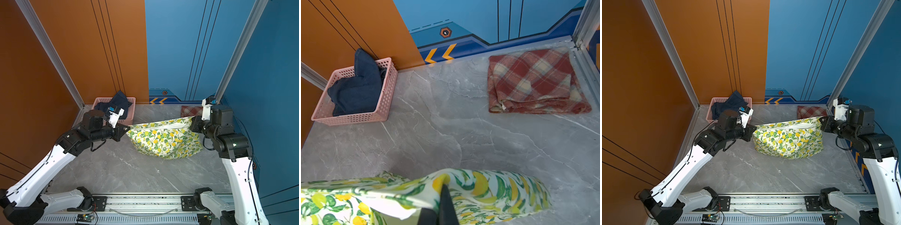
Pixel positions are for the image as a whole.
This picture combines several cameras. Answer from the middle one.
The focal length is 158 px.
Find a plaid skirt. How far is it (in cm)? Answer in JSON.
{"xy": [534, 81], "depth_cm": 47.6}
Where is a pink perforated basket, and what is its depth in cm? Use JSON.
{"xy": [354, 118], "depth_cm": 63.0}
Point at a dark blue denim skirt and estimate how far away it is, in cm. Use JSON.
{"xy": [357, 85], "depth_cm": 70.7}
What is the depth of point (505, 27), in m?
0.563
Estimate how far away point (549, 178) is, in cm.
38.1
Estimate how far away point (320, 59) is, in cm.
76.3
